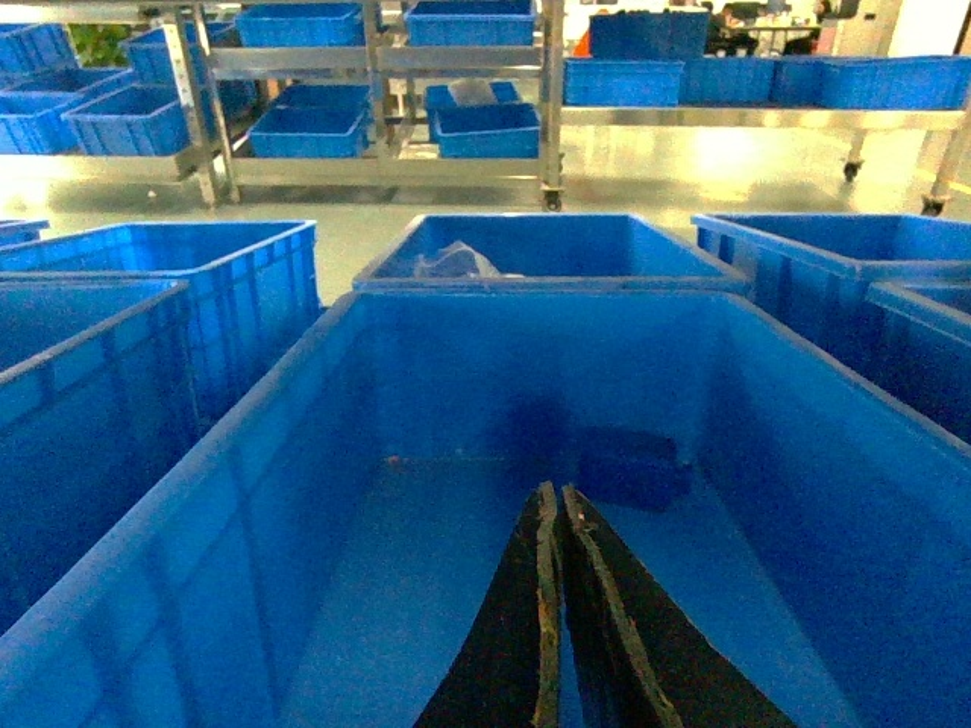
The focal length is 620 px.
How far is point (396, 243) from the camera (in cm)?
71.6
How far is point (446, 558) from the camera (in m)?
0.431
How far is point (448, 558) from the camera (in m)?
0.431
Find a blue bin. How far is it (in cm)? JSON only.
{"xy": [628, 241], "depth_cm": 92.3}
